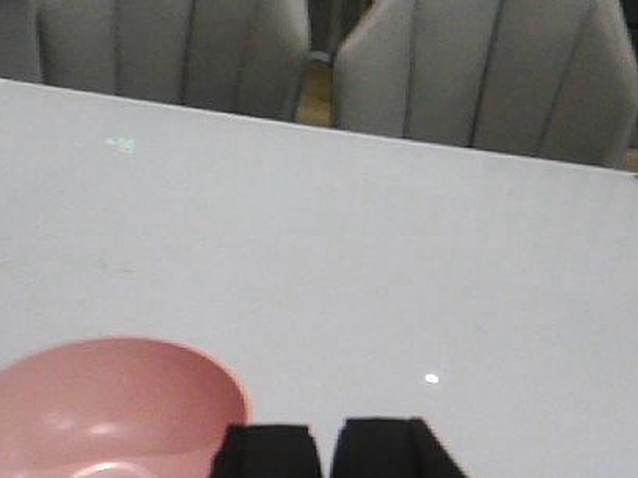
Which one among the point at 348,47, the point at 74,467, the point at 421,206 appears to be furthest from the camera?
the point at 348,47

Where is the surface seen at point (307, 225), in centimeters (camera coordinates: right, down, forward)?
(-1.1, -1.2, 69.7)

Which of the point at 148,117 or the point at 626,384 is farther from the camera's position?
the point at 148,117

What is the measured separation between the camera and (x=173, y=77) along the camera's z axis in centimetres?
147.2

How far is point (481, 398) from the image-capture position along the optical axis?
50.1 centimetres

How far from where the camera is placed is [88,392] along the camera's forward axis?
1.341 ft

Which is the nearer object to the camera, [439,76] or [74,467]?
[74,467]

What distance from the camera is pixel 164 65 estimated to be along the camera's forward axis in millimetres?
1462

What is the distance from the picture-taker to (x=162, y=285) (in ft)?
1.914

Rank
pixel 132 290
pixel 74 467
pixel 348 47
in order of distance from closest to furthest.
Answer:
pixel 74 467 < pixel 132 290 < pixel 348 47

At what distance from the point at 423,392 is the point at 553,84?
0.924 m

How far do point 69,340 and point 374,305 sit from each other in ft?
0.732

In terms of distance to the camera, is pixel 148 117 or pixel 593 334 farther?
pixel 148 117

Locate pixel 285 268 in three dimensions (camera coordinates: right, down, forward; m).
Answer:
(-0.027, 0.024, 0.627)

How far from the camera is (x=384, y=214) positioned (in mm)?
734

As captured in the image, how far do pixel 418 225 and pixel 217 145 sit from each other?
0.849 feet

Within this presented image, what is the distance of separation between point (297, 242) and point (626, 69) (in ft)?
2.523

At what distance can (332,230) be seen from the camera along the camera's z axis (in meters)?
0.696

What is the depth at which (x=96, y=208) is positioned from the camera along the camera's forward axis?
688 millimetres

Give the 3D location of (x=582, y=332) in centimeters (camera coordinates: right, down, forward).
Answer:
(19.8, 7.1, 58.6)

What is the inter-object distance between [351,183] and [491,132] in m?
0.635

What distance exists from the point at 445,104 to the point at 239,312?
35.01 inches

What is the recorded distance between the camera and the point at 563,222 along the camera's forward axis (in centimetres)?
75.9
